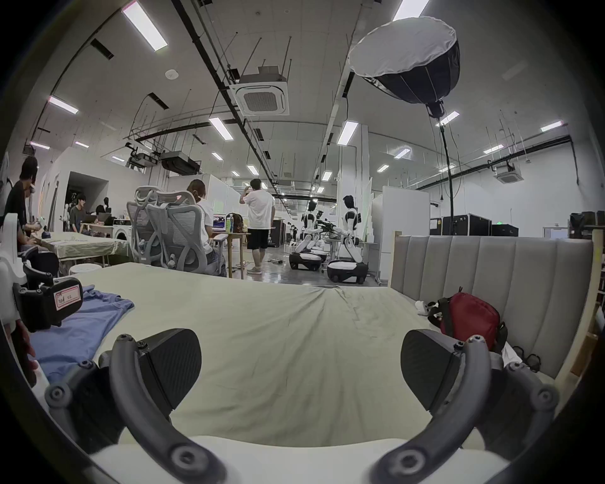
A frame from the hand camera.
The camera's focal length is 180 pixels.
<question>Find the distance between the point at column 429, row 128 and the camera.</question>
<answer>The distance between the lens and the point at column 429, row 128 is 173.8 inches.</answer>
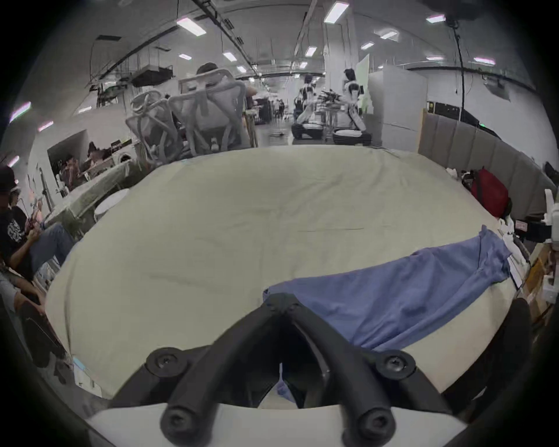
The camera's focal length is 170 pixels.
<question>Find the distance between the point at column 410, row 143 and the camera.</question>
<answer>The distance between the lens and the point at column 410, row 143 is 92.8 inches.</answer>
